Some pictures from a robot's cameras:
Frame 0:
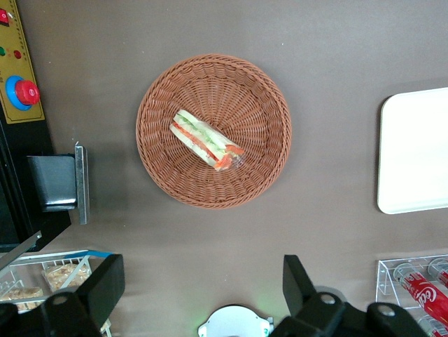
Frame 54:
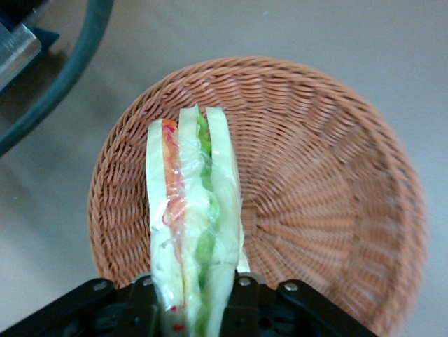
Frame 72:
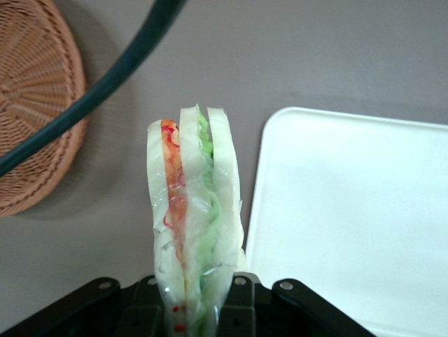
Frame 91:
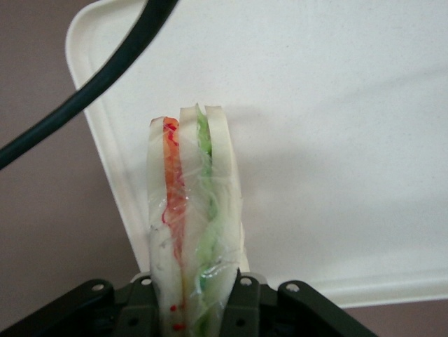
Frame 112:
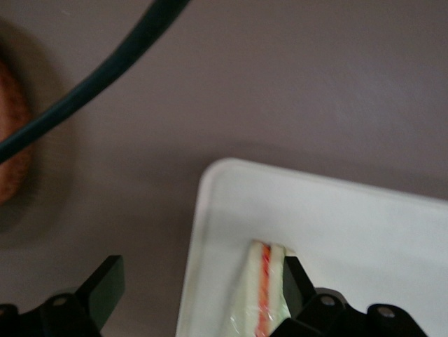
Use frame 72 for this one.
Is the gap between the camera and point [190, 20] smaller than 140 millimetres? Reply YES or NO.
NO
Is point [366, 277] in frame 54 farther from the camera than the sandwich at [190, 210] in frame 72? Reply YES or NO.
YES
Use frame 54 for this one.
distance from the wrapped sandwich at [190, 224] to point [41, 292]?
About 362 millimetres
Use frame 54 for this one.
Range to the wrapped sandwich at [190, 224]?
About 112 millimetres
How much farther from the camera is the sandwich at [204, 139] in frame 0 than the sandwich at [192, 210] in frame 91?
356 millimetres
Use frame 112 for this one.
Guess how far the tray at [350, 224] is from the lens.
About 265 millimetres
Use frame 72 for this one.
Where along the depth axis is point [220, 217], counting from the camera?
About 120 millimetres
